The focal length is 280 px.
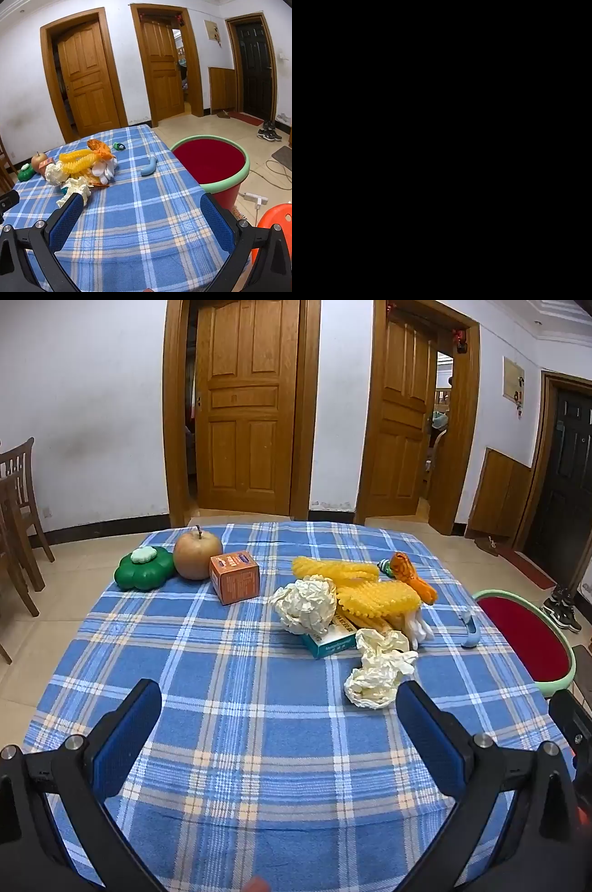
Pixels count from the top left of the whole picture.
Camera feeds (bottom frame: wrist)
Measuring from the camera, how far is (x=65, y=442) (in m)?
1.240

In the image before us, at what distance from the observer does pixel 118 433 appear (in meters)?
1.337

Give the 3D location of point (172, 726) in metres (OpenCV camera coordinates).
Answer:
(-0.097, 0.104, 0.189)

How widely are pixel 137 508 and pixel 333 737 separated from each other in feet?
6.632

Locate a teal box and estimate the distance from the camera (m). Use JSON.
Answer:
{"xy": [328, 642], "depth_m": 0.260}

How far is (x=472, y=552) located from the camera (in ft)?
6.521

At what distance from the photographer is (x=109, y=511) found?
1648mm

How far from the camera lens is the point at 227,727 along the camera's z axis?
198mm

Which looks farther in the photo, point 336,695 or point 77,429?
point 77,429

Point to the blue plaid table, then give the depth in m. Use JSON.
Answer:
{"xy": [238, 664], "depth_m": 0.252}

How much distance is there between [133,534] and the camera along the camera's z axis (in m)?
1.795

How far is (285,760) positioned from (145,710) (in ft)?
0.432

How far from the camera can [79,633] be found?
0.255 meters

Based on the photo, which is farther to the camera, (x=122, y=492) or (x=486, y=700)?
(x=122, y=492)

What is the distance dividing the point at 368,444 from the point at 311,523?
1.579 metres

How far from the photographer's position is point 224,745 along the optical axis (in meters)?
0.184

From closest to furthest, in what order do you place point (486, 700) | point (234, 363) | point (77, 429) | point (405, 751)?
1. point (405, 751)
2. point (486, 700)
3. point (77, 429)
4. point (234, 363)

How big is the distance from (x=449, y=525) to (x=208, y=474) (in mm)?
2103

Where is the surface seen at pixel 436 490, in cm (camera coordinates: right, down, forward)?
(133.0, -99.3, 226.5)
